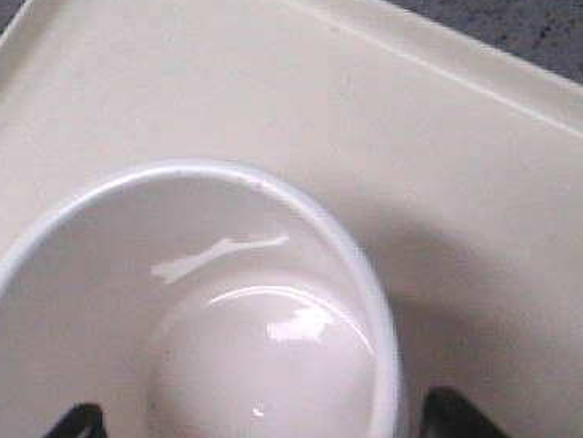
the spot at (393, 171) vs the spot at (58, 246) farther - The spot at (393, 171)
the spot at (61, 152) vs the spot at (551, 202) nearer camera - The spot at (551, 202)
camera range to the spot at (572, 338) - 22.4 centimetres
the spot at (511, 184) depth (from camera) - 24.0 centimetres
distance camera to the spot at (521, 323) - 22.8 centimetres
